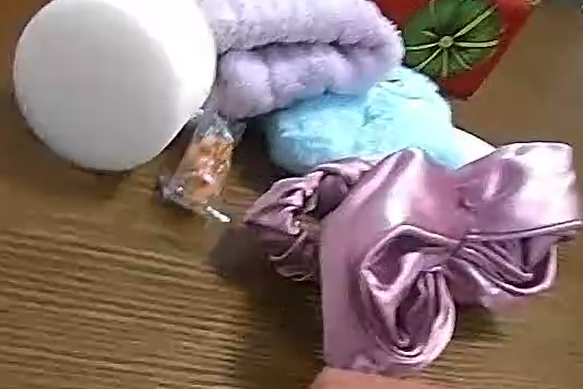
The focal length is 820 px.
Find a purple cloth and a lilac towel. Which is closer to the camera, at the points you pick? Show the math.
Purple cloth: pixel (403, 239), depth ≈ 22.7 cm
Lilac towel: pixel (294, 37), depth ≈ 28.3 cm
Compare the depths: 22.7 < 28.3
Closer to the camera: purple cloth
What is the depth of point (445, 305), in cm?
24.4
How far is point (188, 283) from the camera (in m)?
0.237
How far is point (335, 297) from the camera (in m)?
0.227
